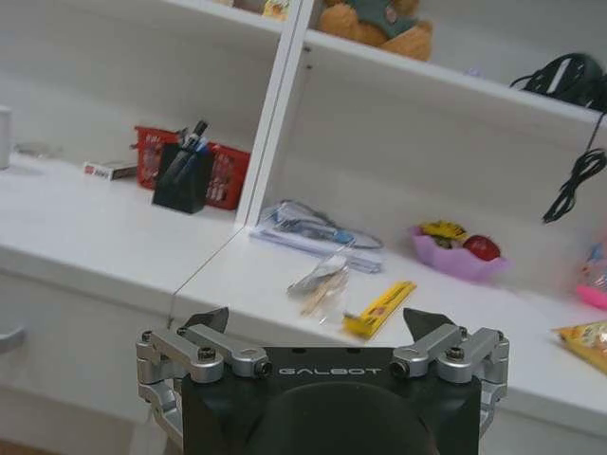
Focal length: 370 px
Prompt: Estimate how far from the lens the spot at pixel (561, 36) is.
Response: 78.8 centimeters.

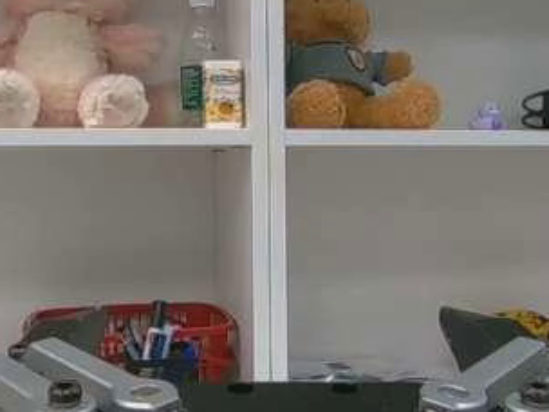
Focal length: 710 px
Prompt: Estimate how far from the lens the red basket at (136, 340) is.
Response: 77.2 centimeters.

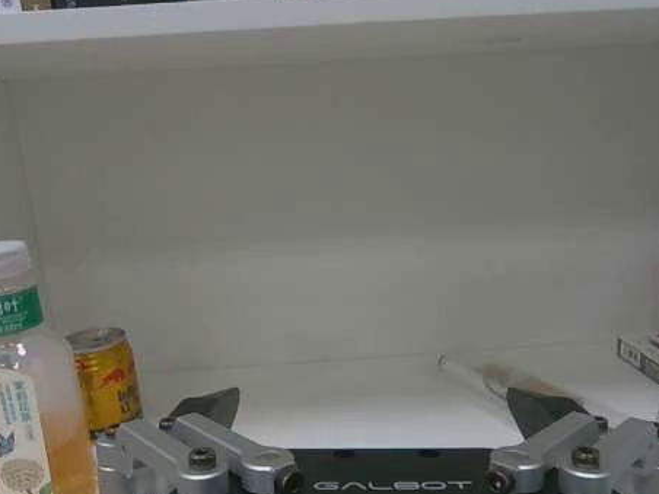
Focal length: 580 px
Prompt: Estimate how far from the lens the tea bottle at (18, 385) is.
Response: 37.5 centimeters.

